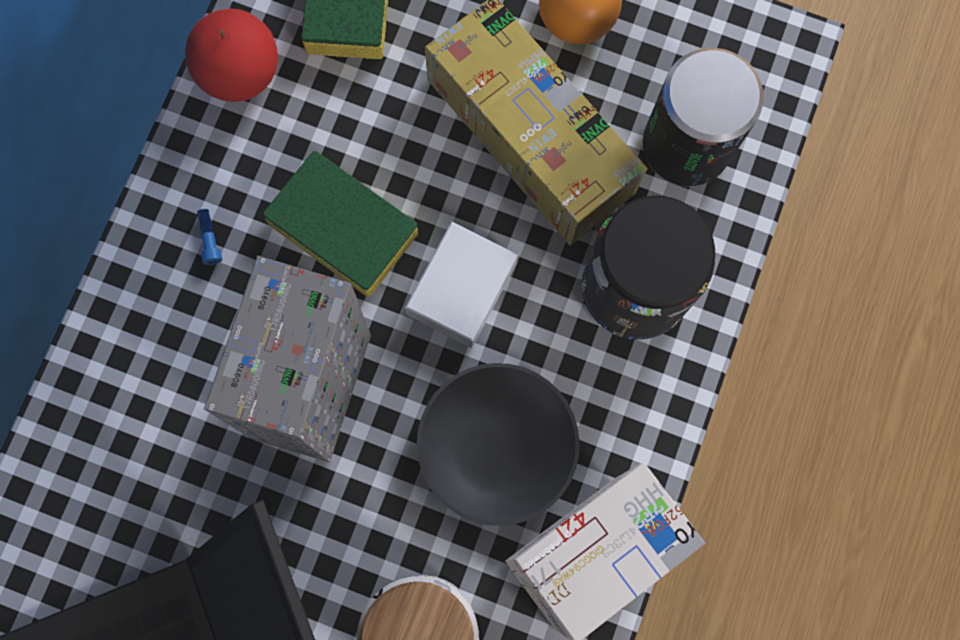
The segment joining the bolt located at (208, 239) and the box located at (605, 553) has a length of 41.2 centimetres.
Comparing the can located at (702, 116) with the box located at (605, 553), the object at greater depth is the can.
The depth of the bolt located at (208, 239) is 93.6 centimetres.
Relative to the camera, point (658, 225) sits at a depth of 83.8 centimetres.
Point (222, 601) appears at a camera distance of 82.9 centimetres.
